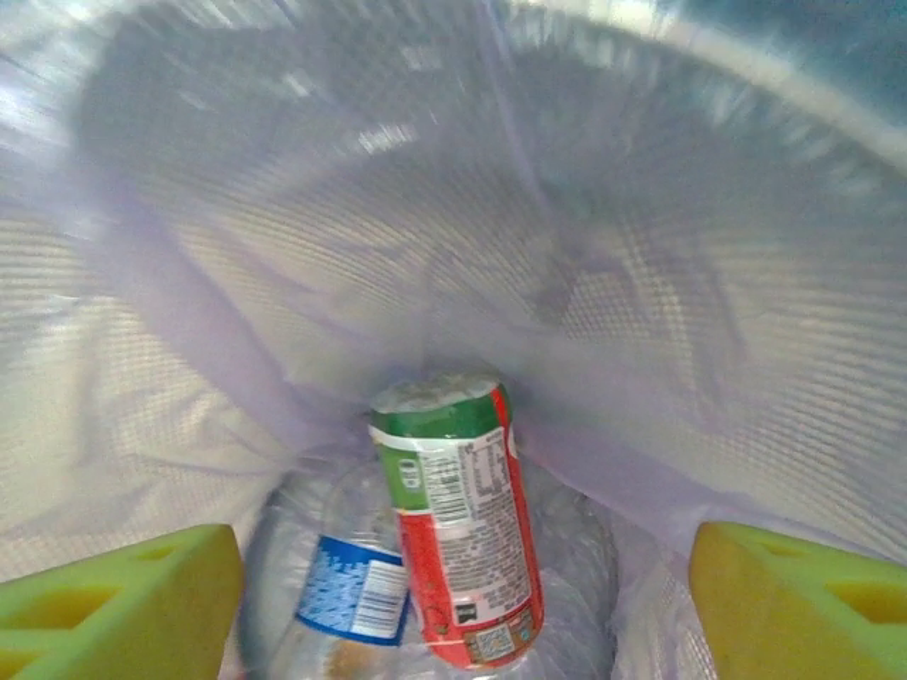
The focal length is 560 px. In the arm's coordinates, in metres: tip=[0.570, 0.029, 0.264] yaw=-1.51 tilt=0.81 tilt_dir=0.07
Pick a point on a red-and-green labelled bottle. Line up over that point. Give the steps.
Red-and-green labelled bottle: at (461, 539)
Going straight down, the gripper lands at: (468, 549)
Gap right in the picture ~ -0.003 m
Gap up in the picture ~ 0.004 m
Picture right, in the arm's axes = (cos(yaw), sin(yaw)) = (cos(-1.51), sin(-1.51)) = (0.061, -0.998)
Picture up, in the arm's axes = (-sin(yaw), cos(yaw)) = (0.998, 0.061)
Move = gap right * picture right + gap up * picture up = -0.003 * (0.061, -0.998) + 0.004 * (0.998, 0.061) = (0.004, 0.003) m
Goal = tip + move = (0.570, 0.029) + (0.004, 0.003) = (0.574, 0.032) m
Distance to move = sqrt(0.004**2 + 0.003**2) = 0.005 m
Lined up to begin with (within 0.02 m)? 0.005 < 0.02, so yes
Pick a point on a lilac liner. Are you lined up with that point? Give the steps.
Lilac liner: at (425, 213)
Going straight down, the gripper lands at: (468, 549)
Gap right in the picture ~ -0.010 m
Gap up in the picture ~ 0.086 m
Picture right, in the arm's axes = (cos(yaw), sin(yaw)) = (cos(-1.51), sin(-1.51)) = (0.061, -0.998)
Picture up, in the arm's axes = (-sin(yaw), cos(yaw)) = (0.998, 0.061)
Move = gap right * picture right + gap up * picture up = -0.010 * (0.061, -0.998) + 0.086 * (0.998, 0.061) = (0.085, 0.015) m
Goal = tip + move = (0.570, 0.029) + (0.085, 0.015) = (0.655, 0.044) m
Distance to move = sqrt(0.085**2 + 0.015**2) = 0.086 m
Lined up (within 0.02 m)? 0.086 >= 0.02, so no
